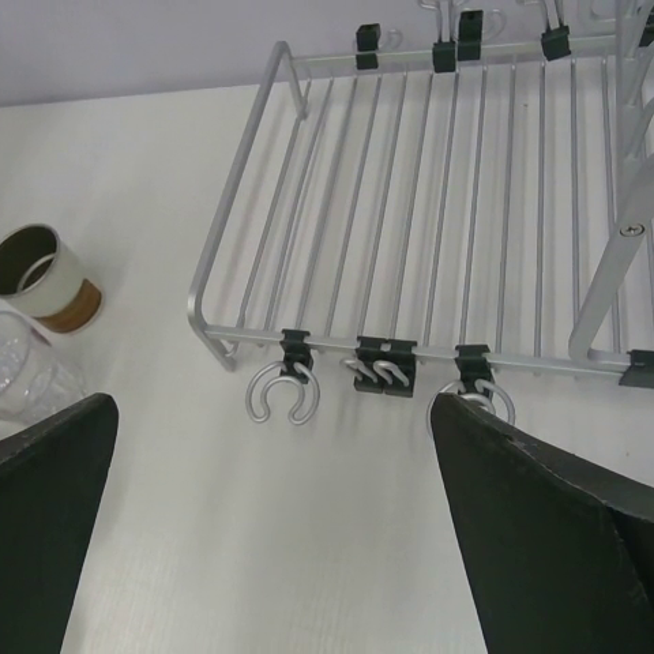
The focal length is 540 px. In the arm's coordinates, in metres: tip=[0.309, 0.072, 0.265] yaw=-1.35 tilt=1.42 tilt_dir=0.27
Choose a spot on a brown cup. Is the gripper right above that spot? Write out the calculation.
Brown cup: at (11, 273)
Spot straight below the gripper: (374, 547)
Error right in the picture ~ -0.306 m
Error up in the picture ~ 0.239 m
Picture right, in the arm's axes = (cos(yaw), sin(yaw)) = (cos(-1.35), sin(-1.35)) = (0.219, -0.976)
Picture up, in the arm's axes = (-sin(yaw), cos(yaw)) = (0.976, 0.219)
Move = error right * picture right + error up * picture up = -0.306 * (0.219, -0.976) + 0.239 * (0.976, 0.219) = (0.166, 0.351) m
Goal = tip + move = (0.309, 0.072) + (0.166, 0.351) = (0.475, 0.423) m
Length of the move = sqrt(0.166**2 + 0.351**2) = 0.388 m
Lined up (within 0.02 m)? 0.388 >= 0.02, so no
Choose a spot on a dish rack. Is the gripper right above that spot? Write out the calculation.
Dish rack: at (417, 211)
Spot straight below the gripper: (374, 547)
Error right in the picture ~ 0.063 m
Error up in the picture ~ 0.278 m
Picture right, in the arm's axes = (cos(yaw), sin(yaw)) = (cos(-1.35), sin(-1.35)) = (0.219, -0.976)
Picture up, in the arm's axes = (-sin(yaw), cos(yaw)) = (0.976, 0.219)
Move = error right * picture right + error up * picture up = 0.063 * (0.219, -0.976) + 0.278 * (0.976, 0.219) = (0.285, -0.001) m
Goal = tip + move = (0.309, 0.072) + (0.285, -0.001) = (0.594, 0.071) m
Length of the move = sqrt(0.285**2 + (-0.001)**2) = 0.285 m
Lined up (within 0.02 m)? 0.285 >= 0.02, so no
